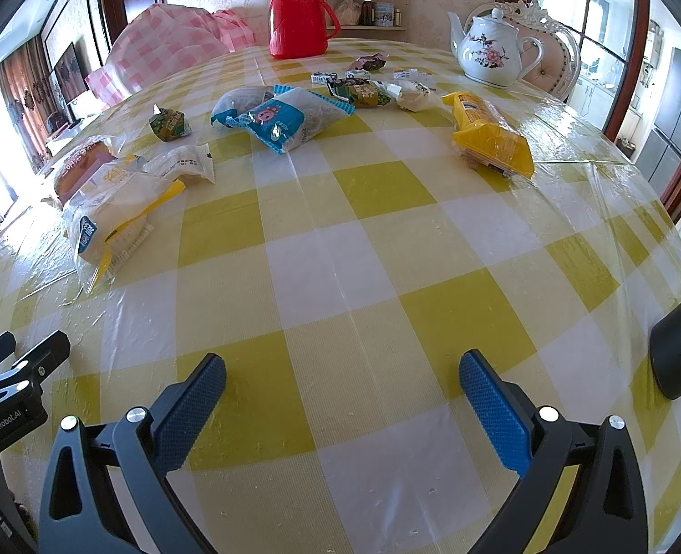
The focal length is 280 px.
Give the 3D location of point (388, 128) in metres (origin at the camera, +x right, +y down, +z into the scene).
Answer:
(0.046, -0.143, 0.241)

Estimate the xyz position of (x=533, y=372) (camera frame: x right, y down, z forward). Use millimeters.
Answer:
(94, 47, 107)

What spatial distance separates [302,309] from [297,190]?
0.299 ft

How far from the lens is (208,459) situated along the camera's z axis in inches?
3.55

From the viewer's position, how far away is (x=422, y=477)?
0.087 meters

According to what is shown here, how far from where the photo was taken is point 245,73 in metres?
0.422

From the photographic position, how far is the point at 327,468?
9.1 centimetres

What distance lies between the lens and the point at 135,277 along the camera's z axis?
14.5 cm

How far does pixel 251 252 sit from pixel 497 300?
0.452 feet

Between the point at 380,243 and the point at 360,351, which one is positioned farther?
the point at 380,243

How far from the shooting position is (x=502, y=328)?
0.122 metres

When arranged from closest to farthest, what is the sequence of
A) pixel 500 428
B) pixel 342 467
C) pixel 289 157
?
1. pixel 500 428
2. pixel 342 467
3. pixel 289 157

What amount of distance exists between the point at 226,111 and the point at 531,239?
294 mm

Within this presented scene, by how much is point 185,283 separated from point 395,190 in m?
0.146

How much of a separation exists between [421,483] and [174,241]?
0.628 ft

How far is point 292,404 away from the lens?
0.106 meters

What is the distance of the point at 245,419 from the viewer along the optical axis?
0.102 meters

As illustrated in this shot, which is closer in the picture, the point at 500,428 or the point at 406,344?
the point at 500,428

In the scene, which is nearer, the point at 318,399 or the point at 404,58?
the point at 318,399

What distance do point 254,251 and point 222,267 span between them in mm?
21

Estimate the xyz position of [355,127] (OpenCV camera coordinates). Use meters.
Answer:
(0.014, -0.143, 0.242)

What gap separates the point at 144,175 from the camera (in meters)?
0.157

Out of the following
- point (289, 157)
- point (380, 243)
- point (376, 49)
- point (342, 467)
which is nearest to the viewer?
point (342, 467)
